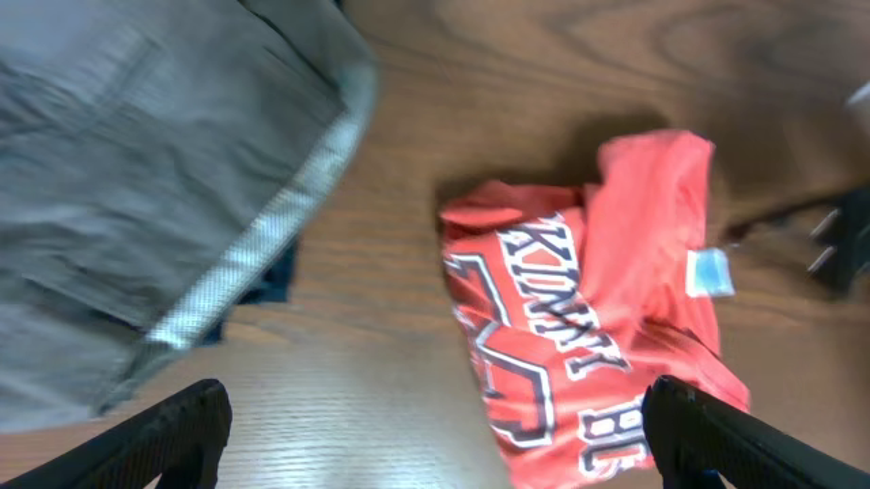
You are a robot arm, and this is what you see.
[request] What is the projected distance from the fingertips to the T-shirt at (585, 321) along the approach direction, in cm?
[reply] 17.2 cm in the pointing direction.
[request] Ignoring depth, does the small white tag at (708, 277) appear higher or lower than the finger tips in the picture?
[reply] The small white tag at (708, 277) is higher in the picture.
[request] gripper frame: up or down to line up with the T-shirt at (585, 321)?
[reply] In the gripper frame, pointing straight at the T-shirt at (585, 321) requires the gripper to move down.
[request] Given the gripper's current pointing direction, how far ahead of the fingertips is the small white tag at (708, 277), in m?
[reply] 0.216 m.
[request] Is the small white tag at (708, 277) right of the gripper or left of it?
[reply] From what I can see, right.
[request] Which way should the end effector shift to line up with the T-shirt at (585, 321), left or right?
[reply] Going by the photo, right.
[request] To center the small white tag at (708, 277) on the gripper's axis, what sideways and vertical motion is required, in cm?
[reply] Shift 20.4 cm to the right and 9.6 cm down.
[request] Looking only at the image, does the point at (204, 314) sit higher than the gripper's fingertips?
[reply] Yes.
